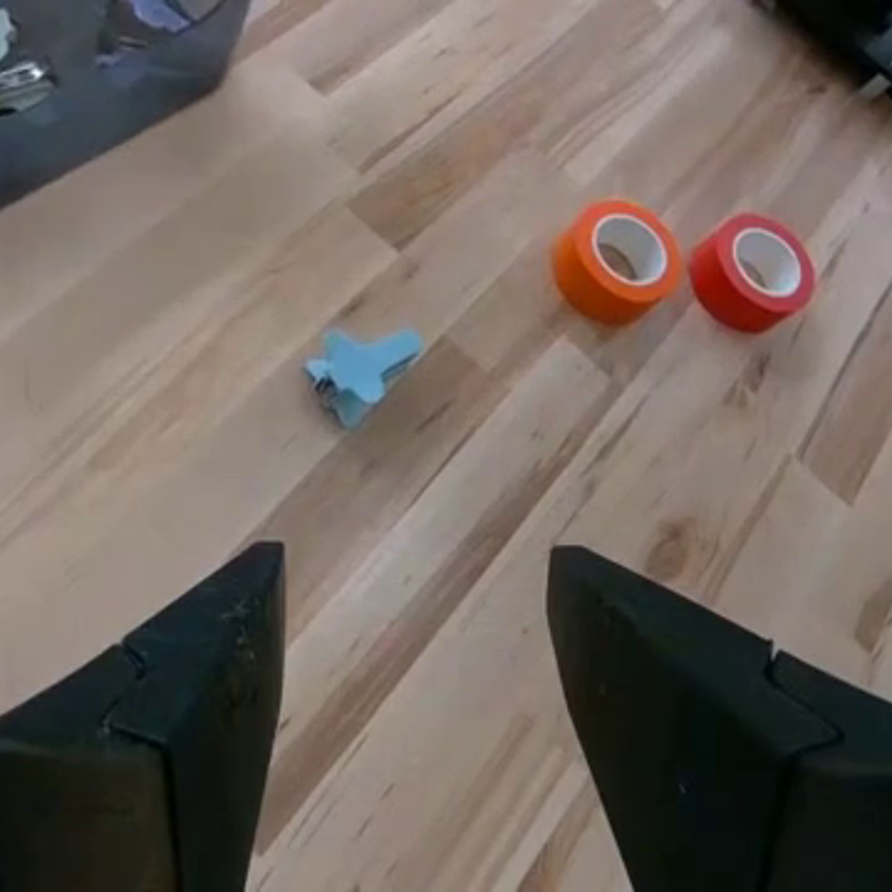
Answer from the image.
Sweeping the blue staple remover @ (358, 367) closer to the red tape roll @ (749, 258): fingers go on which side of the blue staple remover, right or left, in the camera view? left
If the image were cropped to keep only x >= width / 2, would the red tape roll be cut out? no
